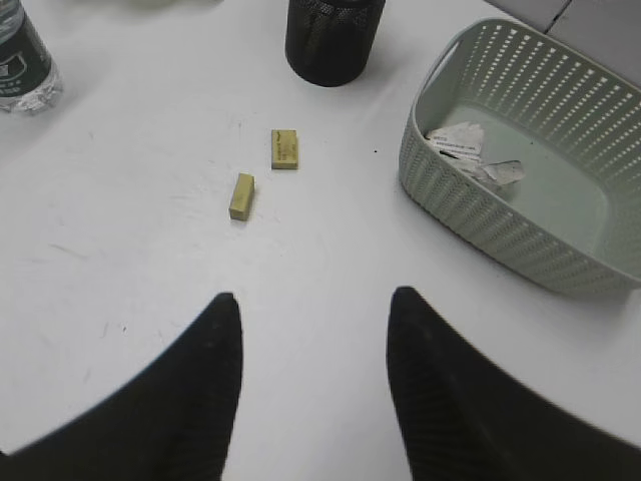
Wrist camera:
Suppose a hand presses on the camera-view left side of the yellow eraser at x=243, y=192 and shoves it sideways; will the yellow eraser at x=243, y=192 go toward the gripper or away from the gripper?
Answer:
Toward the gripper.
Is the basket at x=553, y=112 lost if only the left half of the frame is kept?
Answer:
Yes.
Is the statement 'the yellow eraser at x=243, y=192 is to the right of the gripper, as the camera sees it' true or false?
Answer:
False.
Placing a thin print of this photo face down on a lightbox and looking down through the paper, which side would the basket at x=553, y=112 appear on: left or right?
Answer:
Left.
